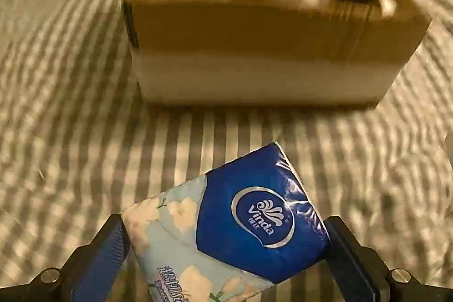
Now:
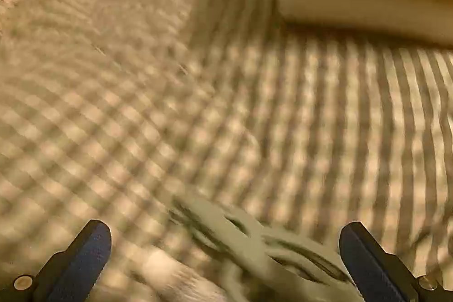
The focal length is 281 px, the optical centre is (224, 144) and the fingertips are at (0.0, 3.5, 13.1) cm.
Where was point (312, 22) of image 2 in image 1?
[181, 103]
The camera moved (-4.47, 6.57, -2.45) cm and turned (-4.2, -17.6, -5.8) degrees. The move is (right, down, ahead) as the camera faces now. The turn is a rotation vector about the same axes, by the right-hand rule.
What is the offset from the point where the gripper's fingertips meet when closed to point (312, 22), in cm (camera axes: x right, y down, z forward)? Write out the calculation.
Match in image 1: (181, 103)
Lens distortion: too large to triangulate
Depth ~ 23.6 cm
Right of the camera ~ 8.2 cm
Down from the camera ~ -11.4 cm
Offset = (right, down, depth) - fingertips = (8.2, -11.4, 23.6) - (0.0, 3.5, 13.1) = (8.2, -14.9, 10.5) cm
Between the fingers? no
